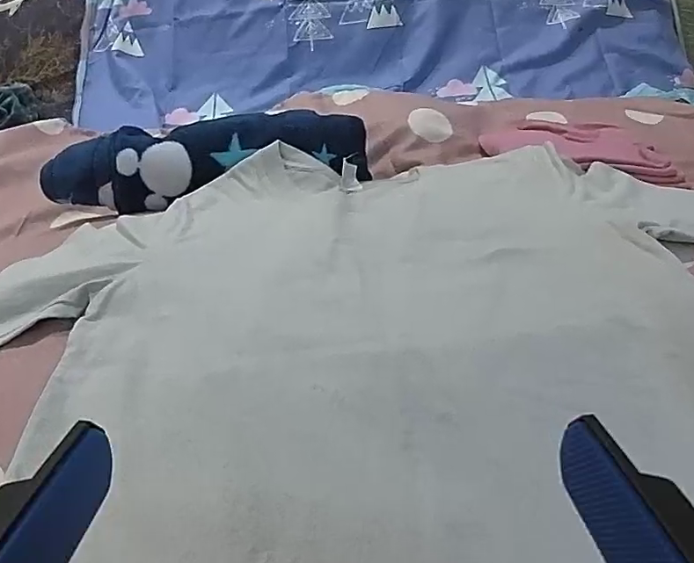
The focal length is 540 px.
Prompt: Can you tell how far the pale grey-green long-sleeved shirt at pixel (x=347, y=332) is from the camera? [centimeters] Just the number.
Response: 33.9

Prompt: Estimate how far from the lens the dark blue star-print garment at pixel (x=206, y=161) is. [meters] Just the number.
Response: 0.558

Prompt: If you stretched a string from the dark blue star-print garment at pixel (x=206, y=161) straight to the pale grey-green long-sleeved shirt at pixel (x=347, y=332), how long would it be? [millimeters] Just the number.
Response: 311

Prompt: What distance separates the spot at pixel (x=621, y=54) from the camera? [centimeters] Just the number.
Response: 106.9

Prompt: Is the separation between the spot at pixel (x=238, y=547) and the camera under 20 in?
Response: yep

